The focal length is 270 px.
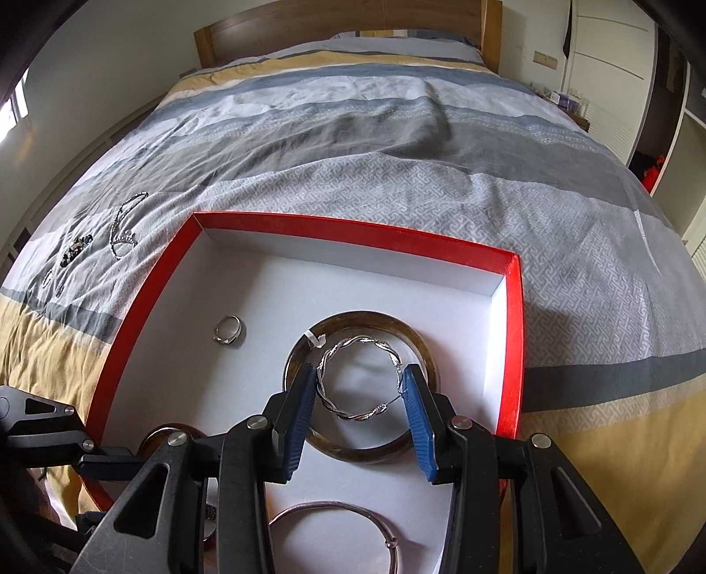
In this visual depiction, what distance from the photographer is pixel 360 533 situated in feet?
0.299

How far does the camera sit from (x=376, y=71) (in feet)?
1.962

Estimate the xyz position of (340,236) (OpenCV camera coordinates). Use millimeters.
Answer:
(-10, -35, 144)

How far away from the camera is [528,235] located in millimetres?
166

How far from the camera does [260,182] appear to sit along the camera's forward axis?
21.7cm

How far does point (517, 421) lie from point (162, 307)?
202 mm

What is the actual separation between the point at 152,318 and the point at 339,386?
0.127 metres

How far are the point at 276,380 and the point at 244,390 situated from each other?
2.0 centimetres

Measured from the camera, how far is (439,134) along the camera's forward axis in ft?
0.855

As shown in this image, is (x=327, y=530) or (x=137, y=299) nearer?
(x=327, y=530)

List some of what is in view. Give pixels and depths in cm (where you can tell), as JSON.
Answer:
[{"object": "dark brown bangle", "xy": [366, 452]}, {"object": "silver ring", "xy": [228, 330]}, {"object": "twisted silver bracelet", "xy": [353, 410]}, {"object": "striped bedspread", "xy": [397, 146], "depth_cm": 22.7}, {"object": "wooden headboard", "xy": [344, 26]}, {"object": "red box", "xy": [353, 232], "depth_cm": 13.9}]

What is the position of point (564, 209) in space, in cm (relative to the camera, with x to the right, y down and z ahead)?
(18.3, -8.1, 18.2)

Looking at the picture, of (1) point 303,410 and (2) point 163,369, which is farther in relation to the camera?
(2) point 163,369

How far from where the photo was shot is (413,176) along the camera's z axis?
0.667ft

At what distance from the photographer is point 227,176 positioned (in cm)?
25.3

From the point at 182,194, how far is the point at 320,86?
1.510ft

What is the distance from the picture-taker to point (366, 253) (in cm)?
14.8

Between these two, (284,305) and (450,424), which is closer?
(450,424)
